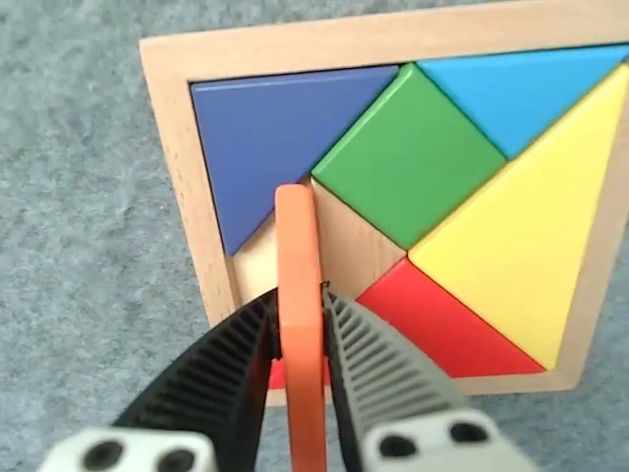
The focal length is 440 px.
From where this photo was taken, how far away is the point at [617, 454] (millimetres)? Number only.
180
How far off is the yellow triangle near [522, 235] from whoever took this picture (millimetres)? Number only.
120
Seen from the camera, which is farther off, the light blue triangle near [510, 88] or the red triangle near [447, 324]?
red triangle
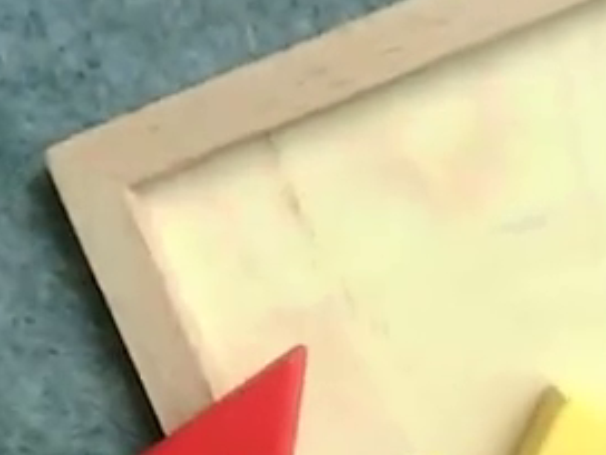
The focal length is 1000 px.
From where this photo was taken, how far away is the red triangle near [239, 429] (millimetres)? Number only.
147
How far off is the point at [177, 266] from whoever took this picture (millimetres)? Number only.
155
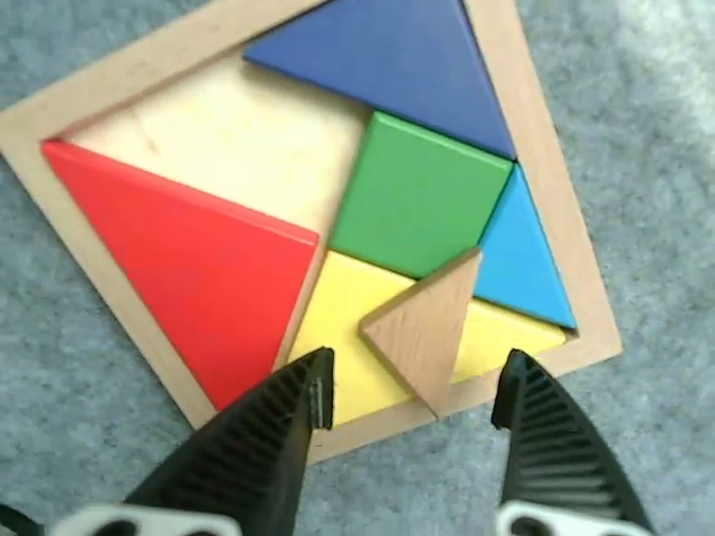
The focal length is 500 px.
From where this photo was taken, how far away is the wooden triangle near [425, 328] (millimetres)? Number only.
124
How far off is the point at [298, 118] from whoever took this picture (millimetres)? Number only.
122
